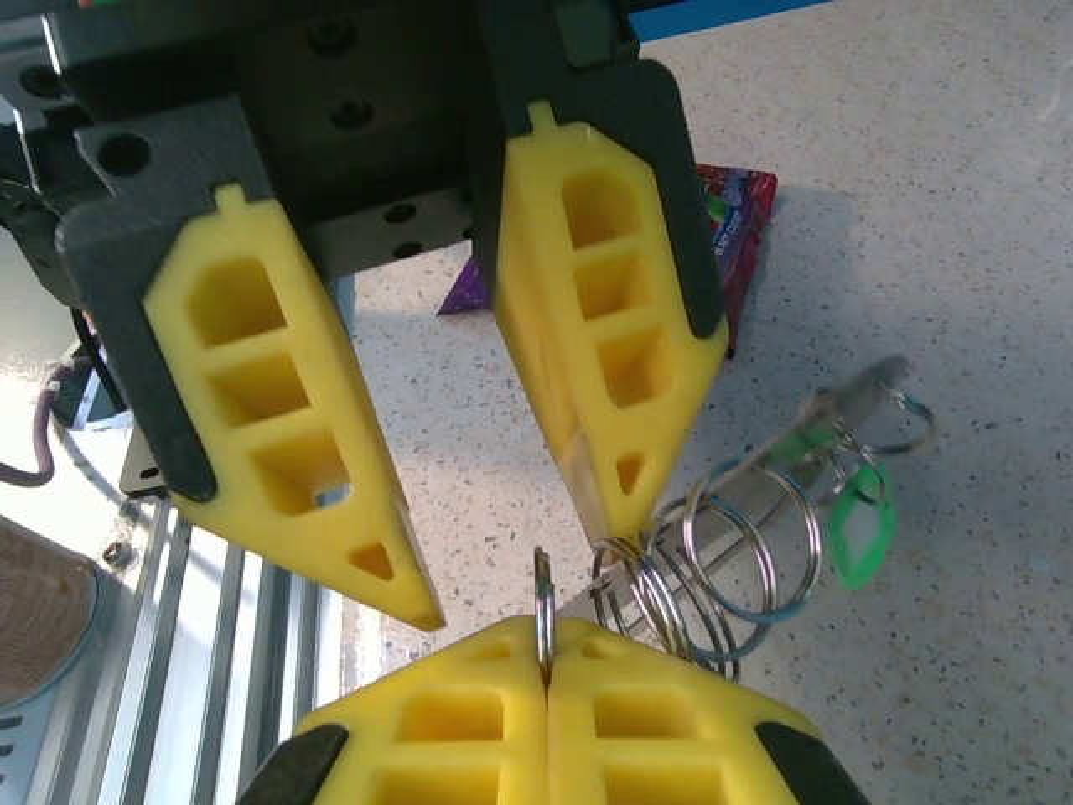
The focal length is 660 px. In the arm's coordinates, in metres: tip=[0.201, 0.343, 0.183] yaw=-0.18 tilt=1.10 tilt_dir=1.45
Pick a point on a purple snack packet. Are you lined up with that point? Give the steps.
Purple snack packet: pixel (738, 227)
Spot straight below the gripper: (608, 797)
Error right in the picture ~ 0.088 m
Error up in the picture ~ 0.261 m
Picture right, in the arm's axes = (cos(yaw), sin(yaw)) = (cos(-0.18), sin(-0.18)) = (0.984, -0.179)
Picture up, in the arm's axes = (-sin(yaw), cos(yaw)) = (0.179, 0.984)
Move = error right * picture right + error up * picture up = 0.088 * (0.984, -0.179) + 0.261 * (0.179, 0.984) = (0.133, 0.241) m
New position = tip + move = (0.201, 0.343) + (0.133, 0.241) = (0.334, 0.584) m
Distance to move = sqrt(0.133**2 + 0.241**2) = 0.275 m
Lined up (within 0.02 m)? 0.275 >= 0.02, so no
